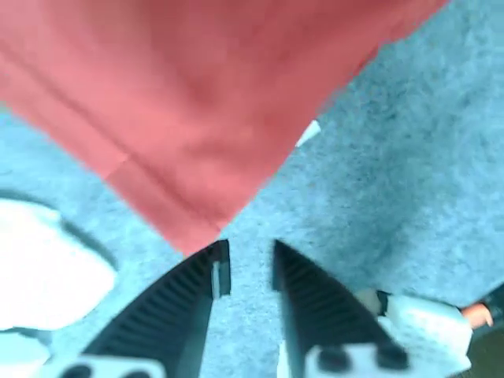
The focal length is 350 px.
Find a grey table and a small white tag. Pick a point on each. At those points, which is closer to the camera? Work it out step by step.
Grey table: pixel (417, 189), depth ~ 19.7 cm
Small white tag: pixel (309, 132), depth ~ 17.4 cm
Depths: 17.4 < 19.7
Closer: small white tag
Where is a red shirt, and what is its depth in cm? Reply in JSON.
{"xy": [197, 102], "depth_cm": 16.1}
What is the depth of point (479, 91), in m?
0.173
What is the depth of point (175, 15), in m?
0.143
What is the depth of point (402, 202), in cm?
20.0
